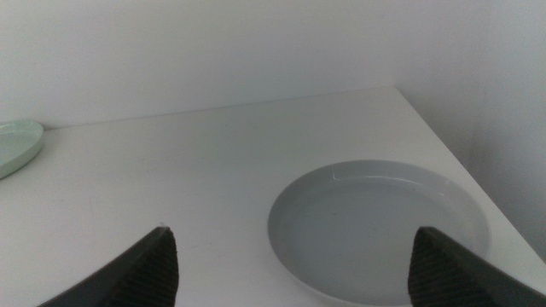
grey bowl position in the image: <380, 226>
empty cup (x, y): Not in this picture.
